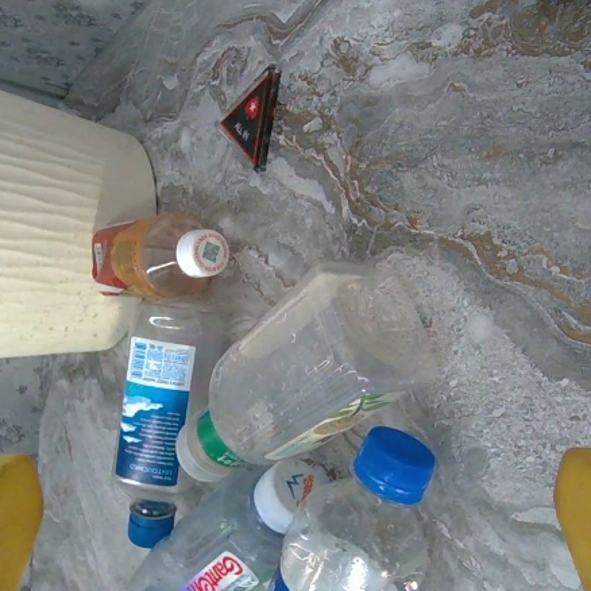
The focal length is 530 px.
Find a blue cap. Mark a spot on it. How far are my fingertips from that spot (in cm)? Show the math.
Where the fingertips would meet: pixel (299, 478), depth ≈ 9.3 cm
Blue cap: pixel (394, 466), depth ≈ 20.4 cm
Forward = object depth - fingertip depth = 20.4 - 9.3 = 11.1 cm
Right of the fingertips ≈ 3.8 cm
Down from the fingertips ≈ 3.8 cm
Distance = sqrt(forward^2 + right^2 + down^2) = sqrt(11.1^2 + 3.8^2 + 3.8^2) = 12.3 cm
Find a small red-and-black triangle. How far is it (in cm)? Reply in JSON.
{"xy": [247, 123], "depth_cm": 35.2}
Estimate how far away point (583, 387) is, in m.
0.187
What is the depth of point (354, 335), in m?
0.207
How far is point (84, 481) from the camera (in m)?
0.542
